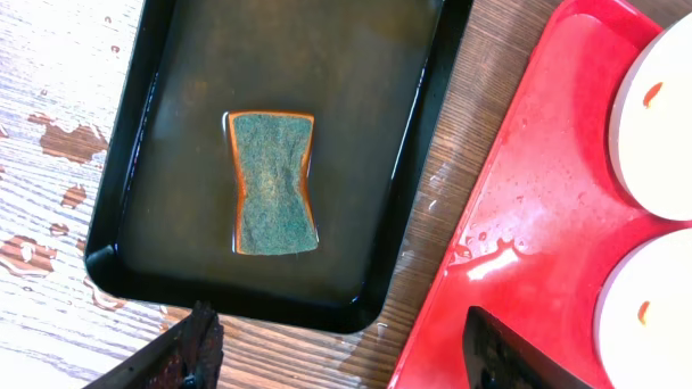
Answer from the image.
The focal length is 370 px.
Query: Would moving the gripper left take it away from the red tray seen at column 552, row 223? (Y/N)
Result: Y
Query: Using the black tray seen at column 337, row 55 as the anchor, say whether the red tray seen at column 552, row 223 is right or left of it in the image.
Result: right
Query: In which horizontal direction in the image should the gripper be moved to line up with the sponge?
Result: left
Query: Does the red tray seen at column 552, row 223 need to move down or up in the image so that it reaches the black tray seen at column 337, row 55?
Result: up
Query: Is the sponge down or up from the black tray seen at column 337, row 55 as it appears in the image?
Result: down
